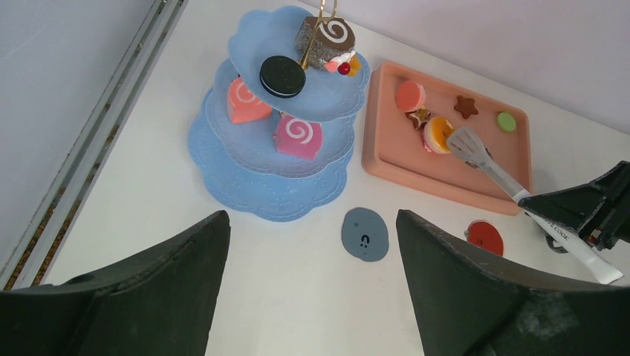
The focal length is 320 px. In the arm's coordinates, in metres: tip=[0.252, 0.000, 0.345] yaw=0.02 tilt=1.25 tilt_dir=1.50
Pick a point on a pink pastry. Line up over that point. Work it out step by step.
Pink pastry: pixel (248, 109)
Where the gripper would land: (251, 272)
Gap right in the picture ≈ -0.026 m
Gap up in the picture ≈ 0.187 m
Picture right, in the arm's axes = (cos(yaw), sin(yaw)) = (cos(0.02), sin(0.02)) = (1.000, 0.020)
Picture up, in the arm's axes = (-sin(yaw), cos(yaw)) = (-0.020, 1.000)
Move = gap right · picture right + gap up · picture up = -0.026 · (1.000, 0.020) + 0.187 · (-0.020, 1.000) = (-0.030, 0.186) m
Goal = tip + move = (0.252, 0.000) + (-0.030, 0.186) = (0.222, 0.186) m
Length of the move = √((-0.030)² + 0.186²) = 0.188 m
Lined up before moving (within 0.02 m)? 0.188 ≥ 0.02, so no
